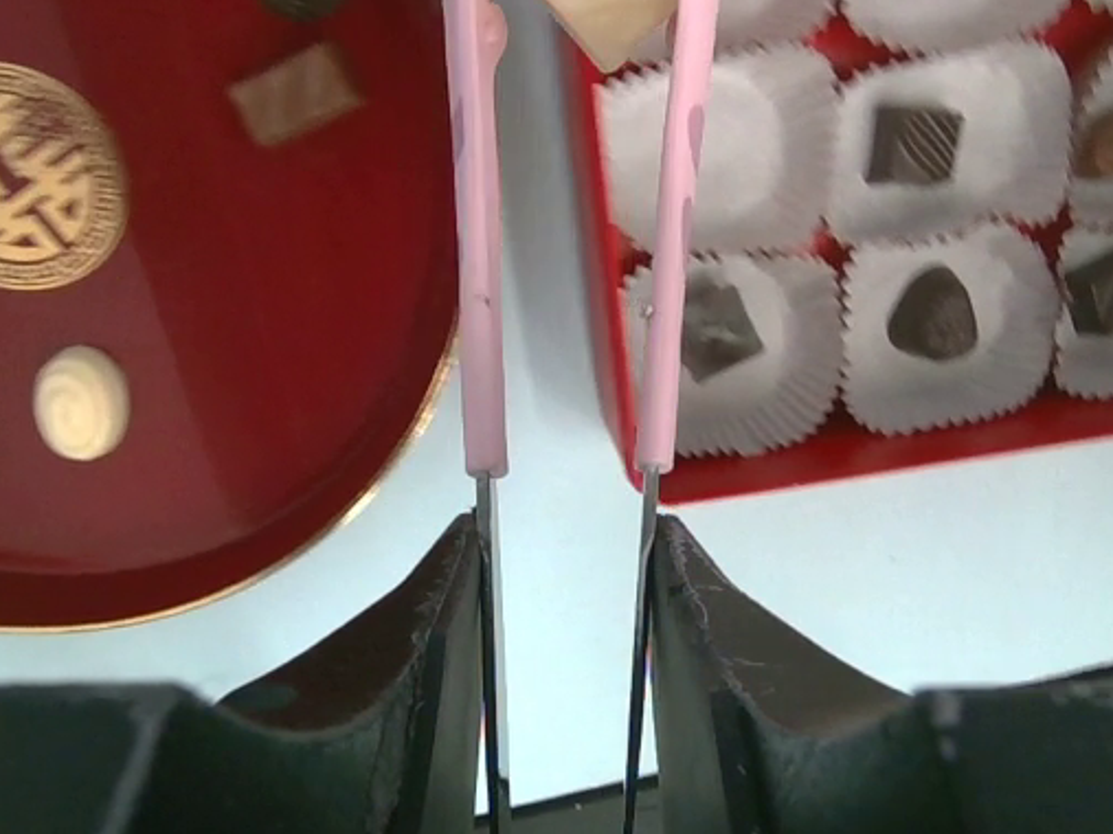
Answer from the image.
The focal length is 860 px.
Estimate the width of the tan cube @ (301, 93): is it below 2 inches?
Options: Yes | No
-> Yes
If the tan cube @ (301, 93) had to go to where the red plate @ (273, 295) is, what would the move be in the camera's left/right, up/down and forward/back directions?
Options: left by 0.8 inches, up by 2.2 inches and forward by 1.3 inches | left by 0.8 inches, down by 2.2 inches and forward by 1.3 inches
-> left by 0.8 inches, down by 2.2 inches and forward by 1.3 inches
